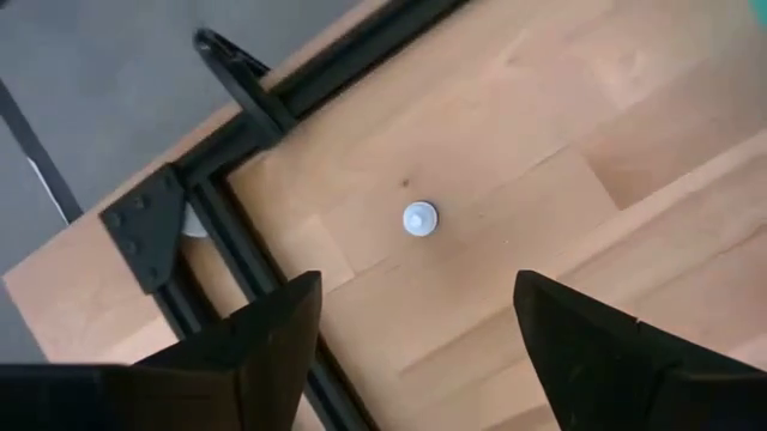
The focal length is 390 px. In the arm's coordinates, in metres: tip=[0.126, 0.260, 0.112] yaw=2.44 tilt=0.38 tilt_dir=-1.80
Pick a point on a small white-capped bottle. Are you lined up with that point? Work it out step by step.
Small white-capped bottle: pixel (418, 219)
Spot straight below the gripper: (441, 247)
Offset right in the picture: about -0.012 m
Offset up in the picture: about 0.017 m
Picture right, in the arm's axes = (cos(yaw), sin(yaw)) = (cos(2.44), sin(2.44)) = (-0.764, 0.645)
Picture up, in the arm's axes = (-sin(yaw), cos(yaw)) = (-0.645, -0.764)
Move = offset right * picture right + offset up * picture up = -0.012 * (-0.764, 0.645) + 0.017 * (-0.645, -0.764) = (-0.002, -0.021) m
Target = tip + move = (0.126, 0.260) + (-0.002, -0.021) = (0.124, 0.239) m
Length of the move = sqrt((-0.002)^2 + (-0.021)^2) = 0.021 m
Lined up (within 0.02 m)? 0.021 >= 0.02, so no
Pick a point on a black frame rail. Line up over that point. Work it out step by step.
Black frame rail: pixel (240, 252)
Spot straight below the gripper: (441, 247)
Offset right in the picture: about -0.121 m
Offset up in the picture: about -0.003 m
Picture right, in the arm's axes = (cos(yaw), sin(yaw)) = (cos(2.44), sin(2.44)) = (-0.764, 0.645)
Picture up, in the arm's axes = (-sin(yaw), cos(yaw)) = (-0.645, -0.764)
Move = offset right * picture right + offset up * picture up = -0.121 * (-0.764, 0.645) + (-0.003) * (-0.645, -0.764) = (0.094, -0.076) m
Target = tip + move = (0.126, 0.260) + (0.094, -0.076) = (0.220, 0.184) m
Length of the move = sqrt(0.094^2 + (-0.076)^2) = 0.121 m
Lined up before moving (within 0.02 m)? 0.121 >= 0.02, so no
